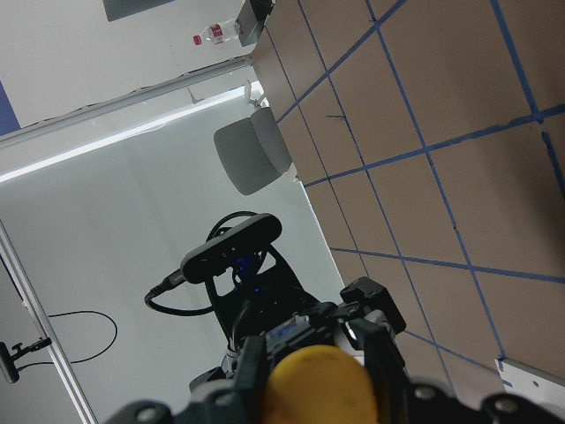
Of point (114,268) and point (371,217), which lies nearer to the camera?
Answer:
Point (371,217).
Judging by depth only, is point (140,29) nearer to the viewer than point (479,81)?
Answer:
No.
Would point (515,90) be farther from the viewpoint than point (156,232)?
Answer:
No.
Say the depth of point (11,71). (Unit: centimetres) Don't use digits.
Answer:
Two hundred twenty-nine centimetres.
